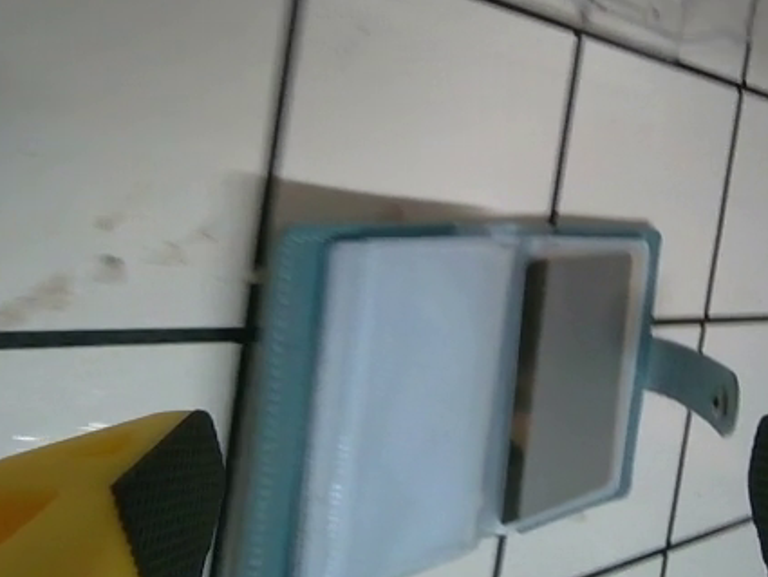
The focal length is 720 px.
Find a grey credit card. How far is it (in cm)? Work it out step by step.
Location: (570, 424)
Edges: (561, 505), (586, 253)
Apparent span = √((586 − 561)² + (505 − 253)²) = 253 px
Real span ≈ 8.6 cm
Distance from the camera = focal length × real span ÷ apparent span = 720 × 8.6 ÷ 253 = 24.5 cm
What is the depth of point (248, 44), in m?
0.170
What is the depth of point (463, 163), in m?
0.214
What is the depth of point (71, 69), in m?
0.147
